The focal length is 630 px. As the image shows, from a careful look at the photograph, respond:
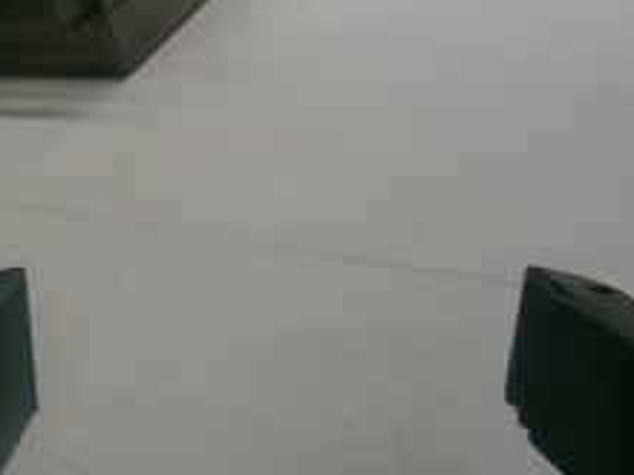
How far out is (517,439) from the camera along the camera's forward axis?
152 millimetres

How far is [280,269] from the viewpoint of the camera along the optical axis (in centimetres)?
20.3

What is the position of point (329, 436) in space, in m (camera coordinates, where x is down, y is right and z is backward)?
(0.050, 0.003, -0.156)

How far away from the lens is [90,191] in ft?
0.82

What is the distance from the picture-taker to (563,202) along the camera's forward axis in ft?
0.70

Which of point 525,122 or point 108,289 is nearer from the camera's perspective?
point 108,289

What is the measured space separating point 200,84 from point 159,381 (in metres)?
0.18

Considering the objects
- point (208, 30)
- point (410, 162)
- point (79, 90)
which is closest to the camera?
point (410, 162)

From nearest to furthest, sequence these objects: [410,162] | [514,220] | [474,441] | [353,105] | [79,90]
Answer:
[474,441]
[514,220]
[410,162]
[353,105]
[79,90]

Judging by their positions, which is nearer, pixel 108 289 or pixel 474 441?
pixel 474 441

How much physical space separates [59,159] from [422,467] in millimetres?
206

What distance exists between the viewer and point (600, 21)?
0.30m

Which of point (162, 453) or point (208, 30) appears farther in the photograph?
point (208, 30)

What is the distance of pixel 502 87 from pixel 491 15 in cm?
6.9

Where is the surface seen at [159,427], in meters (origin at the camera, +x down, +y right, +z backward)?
(0.051, -0.042, -0.161)

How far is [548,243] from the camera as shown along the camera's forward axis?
200 mm

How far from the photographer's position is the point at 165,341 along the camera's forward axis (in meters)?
0.18

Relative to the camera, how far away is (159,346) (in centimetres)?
18.3

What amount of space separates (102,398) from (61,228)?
0.09 m

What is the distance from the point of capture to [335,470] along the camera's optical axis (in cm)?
14.9

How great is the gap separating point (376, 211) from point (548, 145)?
0.221ft

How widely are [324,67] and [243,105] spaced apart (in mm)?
45

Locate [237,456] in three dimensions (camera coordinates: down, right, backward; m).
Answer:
(0.055, -0.020, -0.154)
